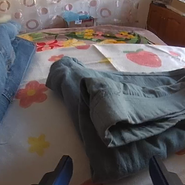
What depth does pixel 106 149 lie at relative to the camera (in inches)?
4.69

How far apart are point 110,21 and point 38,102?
1.96 m

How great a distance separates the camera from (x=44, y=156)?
138 mm

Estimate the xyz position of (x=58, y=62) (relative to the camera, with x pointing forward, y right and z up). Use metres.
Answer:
(0.200, -0.045, 0.041)

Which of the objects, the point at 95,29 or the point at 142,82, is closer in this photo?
the point at 142,82

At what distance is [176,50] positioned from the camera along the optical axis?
1.187 ft

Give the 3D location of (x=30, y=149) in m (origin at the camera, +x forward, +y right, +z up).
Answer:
(0.143, -0.066, -0.056)

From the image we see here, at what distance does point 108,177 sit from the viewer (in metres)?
0.11

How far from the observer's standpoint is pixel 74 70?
0.19m

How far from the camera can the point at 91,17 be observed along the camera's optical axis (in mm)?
1748

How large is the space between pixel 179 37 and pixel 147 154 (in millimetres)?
1820

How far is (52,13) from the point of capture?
1675 millimetres

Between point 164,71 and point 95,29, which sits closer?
point 164,71

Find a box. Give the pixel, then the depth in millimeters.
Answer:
(79, 21), 1658 millimeters

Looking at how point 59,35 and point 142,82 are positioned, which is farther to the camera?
point 59,35

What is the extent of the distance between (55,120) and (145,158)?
4.21 inches

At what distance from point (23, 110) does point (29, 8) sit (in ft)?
6.07

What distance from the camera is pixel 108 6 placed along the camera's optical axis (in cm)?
176.5
